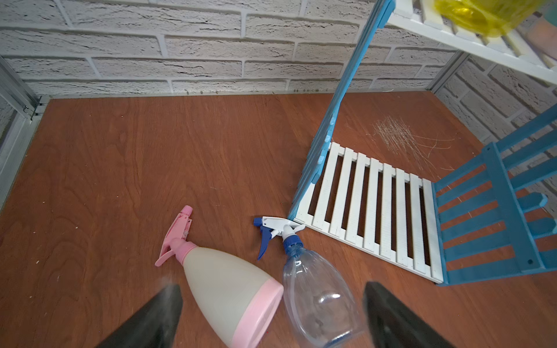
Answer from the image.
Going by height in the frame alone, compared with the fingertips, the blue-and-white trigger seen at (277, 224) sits higher.
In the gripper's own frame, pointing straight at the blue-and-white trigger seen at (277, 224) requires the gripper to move down.
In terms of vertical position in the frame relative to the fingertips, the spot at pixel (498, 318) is further down.
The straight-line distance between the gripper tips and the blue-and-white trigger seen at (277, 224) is 24 centimetres.
